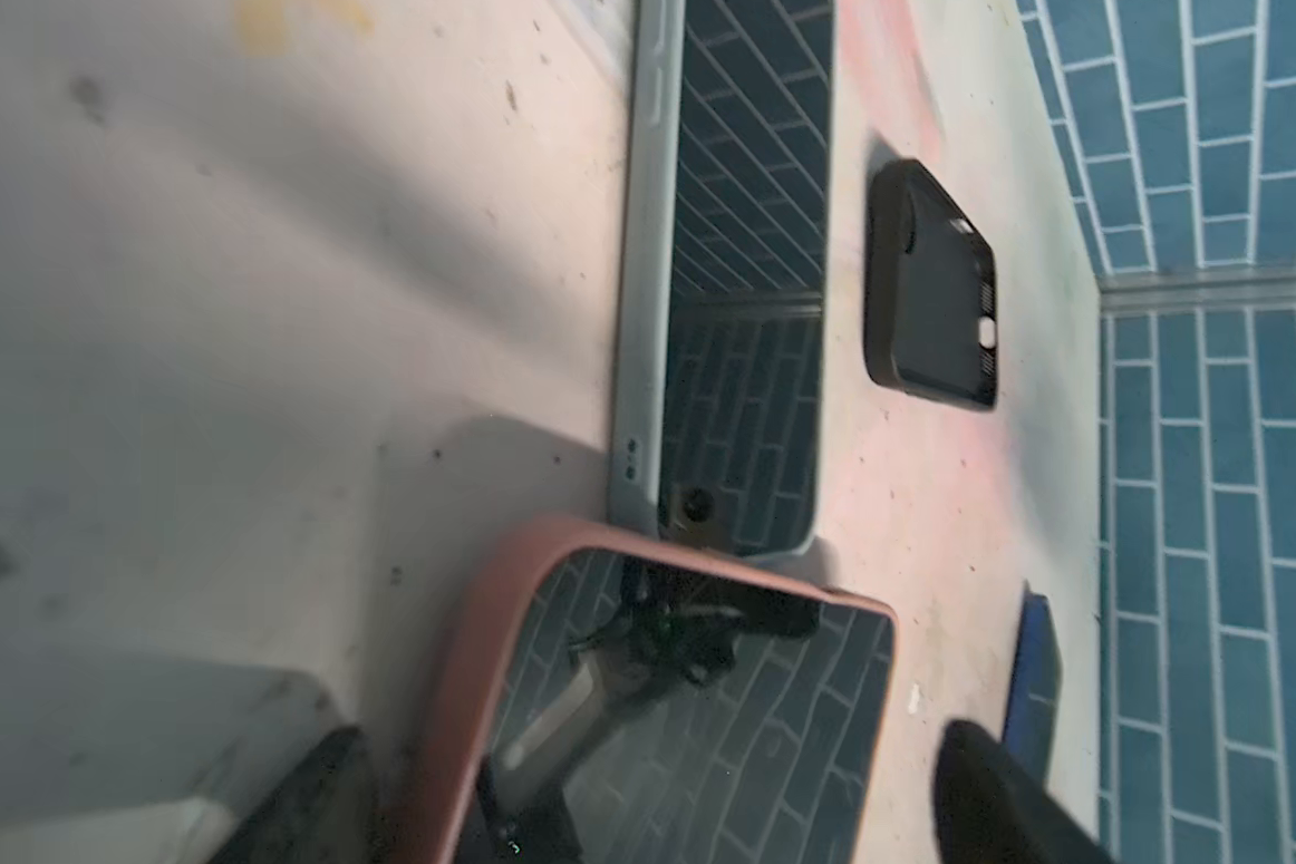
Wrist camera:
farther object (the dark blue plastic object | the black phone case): dark blue plastic object
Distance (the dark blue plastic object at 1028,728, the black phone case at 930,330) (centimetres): 23.5
